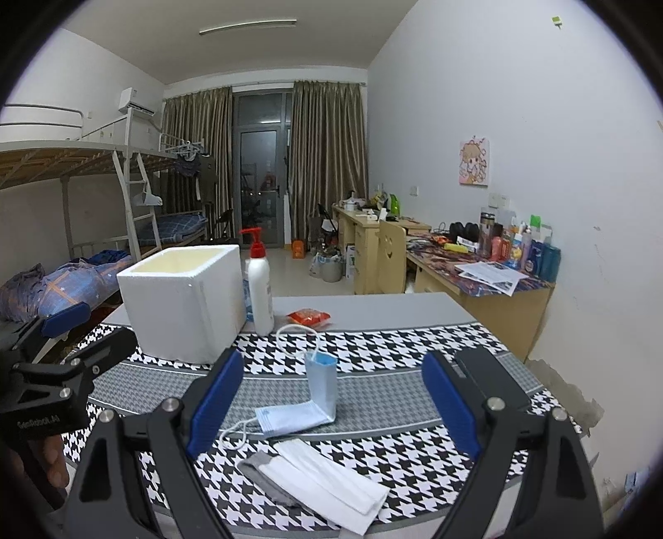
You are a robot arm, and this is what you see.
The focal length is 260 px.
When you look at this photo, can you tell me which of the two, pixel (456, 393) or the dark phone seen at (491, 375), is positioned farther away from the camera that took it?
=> the dark phone seen at (491, 375)
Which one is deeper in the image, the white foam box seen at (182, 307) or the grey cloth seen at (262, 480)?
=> the white foam box
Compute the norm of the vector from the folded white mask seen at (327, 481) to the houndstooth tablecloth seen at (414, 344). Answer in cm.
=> 31.5 cm
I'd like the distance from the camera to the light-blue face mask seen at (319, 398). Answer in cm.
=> 28.8 cm
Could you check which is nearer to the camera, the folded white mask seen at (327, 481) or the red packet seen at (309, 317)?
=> the folded white mask
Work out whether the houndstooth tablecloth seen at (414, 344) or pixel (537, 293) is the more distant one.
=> pixel (537, 293)
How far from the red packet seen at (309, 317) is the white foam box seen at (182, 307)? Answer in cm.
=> 24.1 cm
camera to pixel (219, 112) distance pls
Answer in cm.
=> 297.1 cm
